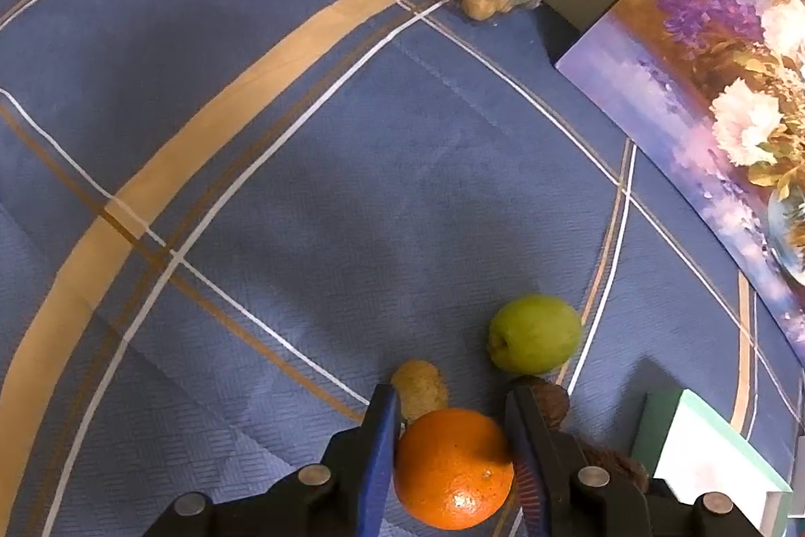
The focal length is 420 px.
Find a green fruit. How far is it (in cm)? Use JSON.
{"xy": [534, 336], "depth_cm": 18.5}
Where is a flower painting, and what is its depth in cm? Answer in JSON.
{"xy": [712, 61], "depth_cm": 24.9}
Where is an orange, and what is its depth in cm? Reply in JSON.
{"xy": [454, 466], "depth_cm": 10.0}
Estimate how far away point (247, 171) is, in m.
0.171
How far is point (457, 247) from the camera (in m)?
0.212
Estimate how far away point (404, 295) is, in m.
0.193
